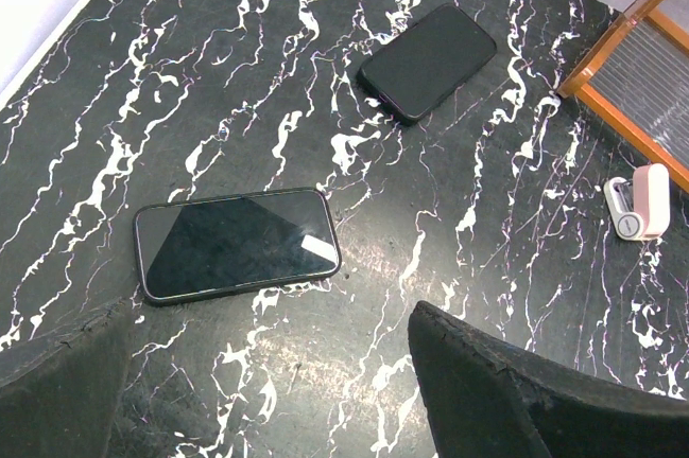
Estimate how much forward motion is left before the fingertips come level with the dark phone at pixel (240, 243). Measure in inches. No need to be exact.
Something like 6 in.
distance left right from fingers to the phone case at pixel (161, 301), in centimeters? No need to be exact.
Estimate: 8 cm to the left.
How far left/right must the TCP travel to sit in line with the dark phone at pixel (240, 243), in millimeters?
Just about 25 mm to the left.
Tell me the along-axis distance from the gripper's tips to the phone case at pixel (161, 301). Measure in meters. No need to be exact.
0.10 m from the fingertips.
